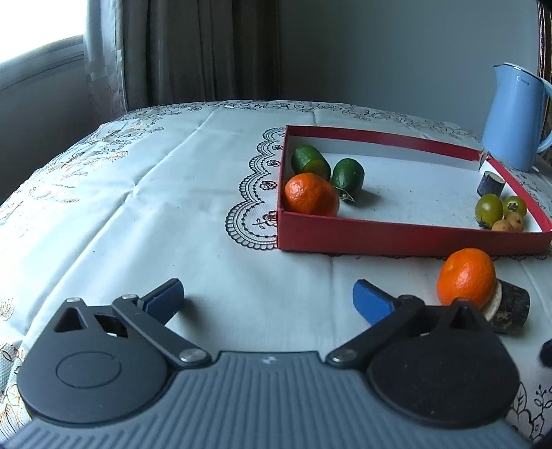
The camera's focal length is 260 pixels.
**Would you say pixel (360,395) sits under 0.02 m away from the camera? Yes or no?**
no

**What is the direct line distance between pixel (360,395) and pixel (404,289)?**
Going straight from pixel (360,395) to pixel (404,289) covers 12.7 cm.

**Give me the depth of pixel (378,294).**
Pixel (378,294) has a depth from the camera of 11.1 cm.

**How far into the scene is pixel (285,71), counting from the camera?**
Looking through the camera, pixel (285,71) is about 113.9 cm away.

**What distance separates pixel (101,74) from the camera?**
Seen from the camera, pixel (101,74) lies at a depth of 53.8 cm.

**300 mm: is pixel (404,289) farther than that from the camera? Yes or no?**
no

